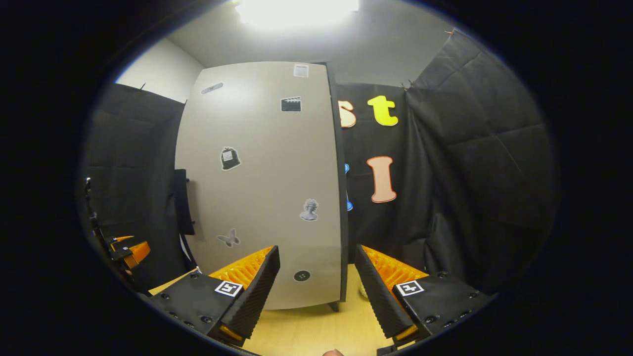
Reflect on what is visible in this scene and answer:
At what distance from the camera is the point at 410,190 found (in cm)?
78.3

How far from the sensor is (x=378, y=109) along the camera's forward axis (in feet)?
2.716

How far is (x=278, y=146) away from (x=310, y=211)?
157 mm

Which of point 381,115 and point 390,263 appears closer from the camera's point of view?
point 390,263

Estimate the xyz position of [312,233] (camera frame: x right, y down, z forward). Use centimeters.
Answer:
(-1.0, 12.1, 30.3)

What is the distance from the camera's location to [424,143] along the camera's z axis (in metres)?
0.748

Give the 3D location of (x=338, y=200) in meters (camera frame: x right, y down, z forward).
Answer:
(0.042, 0.045, 0.311)

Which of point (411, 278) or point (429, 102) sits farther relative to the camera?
point (429, 102)

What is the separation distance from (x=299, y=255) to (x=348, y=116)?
846 millimetres

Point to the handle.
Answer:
(182, 202)

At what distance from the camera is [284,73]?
0.286m

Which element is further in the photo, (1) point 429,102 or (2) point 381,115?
(2) point 381,115

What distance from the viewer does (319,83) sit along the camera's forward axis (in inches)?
11.87

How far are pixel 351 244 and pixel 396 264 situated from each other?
80.0 cm

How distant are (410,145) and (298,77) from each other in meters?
0.775

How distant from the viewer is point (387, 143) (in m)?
0.814

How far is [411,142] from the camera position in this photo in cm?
79.0

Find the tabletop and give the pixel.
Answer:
(311, 331)

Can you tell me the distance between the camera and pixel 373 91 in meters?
0.840
